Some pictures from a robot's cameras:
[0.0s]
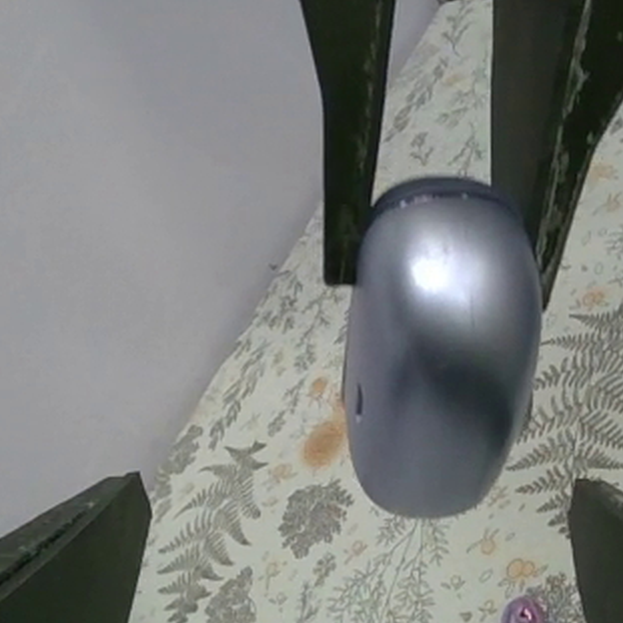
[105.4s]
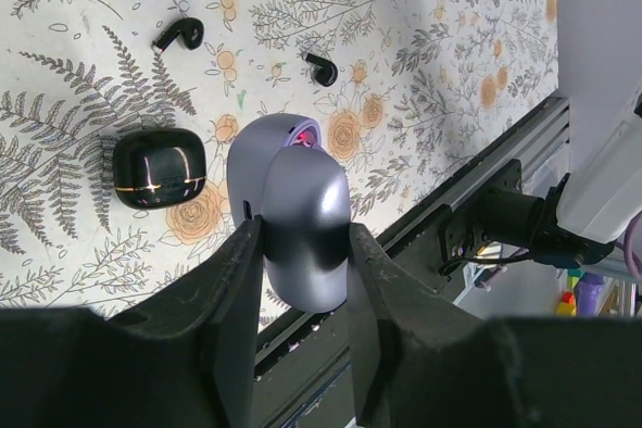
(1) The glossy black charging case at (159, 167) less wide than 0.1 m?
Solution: Yes.
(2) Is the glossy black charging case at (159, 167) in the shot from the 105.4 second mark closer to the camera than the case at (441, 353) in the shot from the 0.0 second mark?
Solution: No.
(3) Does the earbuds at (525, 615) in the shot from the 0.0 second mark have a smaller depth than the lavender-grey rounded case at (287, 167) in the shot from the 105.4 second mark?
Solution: No.
